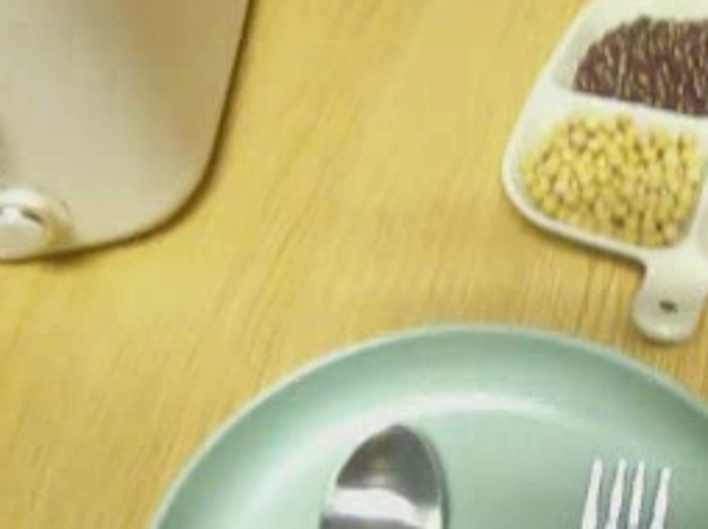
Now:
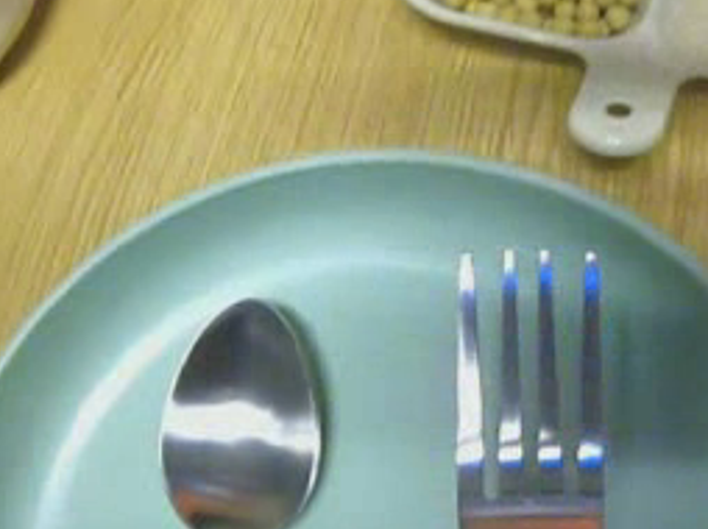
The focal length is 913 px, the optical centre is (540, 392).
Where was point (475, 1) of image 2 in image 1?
[564, 210]
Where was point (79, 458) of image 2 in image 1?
[247, 528]
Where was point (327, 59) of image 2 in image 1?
[449, 242]
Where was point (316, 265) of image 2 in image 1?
[441, 403]
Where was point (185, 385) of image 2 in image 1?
[344, 477]
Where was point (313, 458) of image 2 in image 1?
out of view
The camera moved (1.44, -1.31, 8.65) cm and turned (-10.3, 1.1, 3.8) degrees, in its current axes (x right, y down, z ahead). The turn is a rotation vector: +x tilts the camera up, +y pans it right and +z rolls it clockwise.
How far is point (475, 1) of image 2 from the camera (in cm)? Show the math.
Match in image 1: (564, 210)
Lens distortion: too large to triangulate
Estimated depth ≈ 24.4 cm
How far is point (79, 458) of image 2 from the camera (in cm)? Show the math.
Match in image 1: (247, 528)
Lens distortion: too large to triangulate
Estimated depth ≈ 21.1 cm
